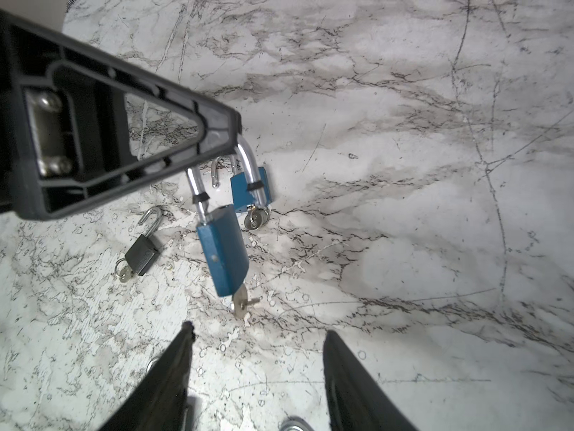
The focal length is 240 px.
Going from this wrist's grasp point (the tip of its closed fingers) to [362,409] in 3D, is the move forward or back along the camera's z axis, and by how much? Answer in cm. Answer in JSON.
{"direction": "back", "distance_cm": 3.2}

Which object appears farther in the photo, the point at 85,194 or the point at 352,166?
the point at 352,166

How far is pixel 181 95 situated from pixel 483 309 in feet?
0.728

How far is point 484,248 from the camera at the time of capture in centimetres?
19.2

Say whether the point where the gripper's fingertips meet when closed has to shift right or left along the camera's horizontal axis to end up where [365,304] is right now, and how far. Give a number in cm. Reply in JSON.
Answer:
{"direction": "right", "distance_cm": 7.1}

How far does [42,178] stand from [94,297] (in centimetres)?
23.0

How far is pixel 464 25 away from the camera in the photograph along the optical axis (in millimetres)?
248

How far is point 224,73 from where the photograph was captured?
29.9cm

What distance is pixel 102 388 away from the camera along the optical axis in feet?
0.704

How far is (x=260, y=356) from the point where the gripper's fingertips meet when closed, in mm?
120

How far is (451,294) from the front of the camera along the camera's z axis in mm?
188

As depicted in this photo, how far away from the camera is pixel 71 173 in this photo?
0.083 m

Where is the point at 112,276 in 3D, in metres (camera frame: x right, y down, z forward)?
(-0.194, 0.063, 0.247)

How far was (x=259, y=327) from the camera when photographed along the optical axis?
20.5 cm

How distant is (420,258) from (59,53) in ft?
0.764

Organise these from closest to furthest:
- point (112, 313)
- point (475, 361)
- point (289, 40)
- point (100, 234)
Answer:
point (475, 361), point (112, 313), point (100, 234), point (289, 40)

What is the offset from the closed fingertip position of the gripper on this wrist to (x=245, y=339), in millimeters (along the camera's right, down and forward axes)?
(-24, 51, 109)

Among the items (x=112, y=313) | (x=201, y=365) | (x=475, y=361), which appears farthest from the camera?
(x=112, y=313)

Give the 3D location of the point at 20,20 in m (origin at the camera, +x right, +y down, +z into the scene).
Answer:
(-0.085, -0.059, 0.065)

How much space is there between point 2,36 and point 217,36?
1.040ft

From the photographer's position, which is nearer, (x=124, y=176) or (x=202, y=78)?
(x=124, y=176)

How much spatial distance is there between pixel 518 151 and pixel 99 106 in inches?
11.09

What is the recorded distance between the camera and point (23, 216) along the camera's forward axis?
8.2 centimetres

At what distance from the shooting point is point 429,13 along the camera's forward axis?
0.853ft

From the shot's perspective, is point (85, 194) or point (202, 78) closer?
point (85, 194)

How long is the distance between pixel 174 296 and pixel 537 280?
0.282 metres

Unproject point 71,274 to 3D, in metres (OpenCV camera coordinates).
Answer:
(-0.255, 0.066, 0.259)
